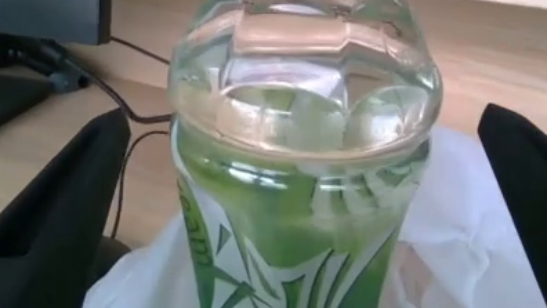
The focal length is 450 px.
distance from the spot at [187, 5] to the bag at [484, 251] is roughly 0.346 m
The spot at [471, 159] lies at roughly 0.257 m from the camera.
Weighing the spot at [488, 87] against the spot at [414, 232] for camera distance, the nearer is the spot at [414, 232].
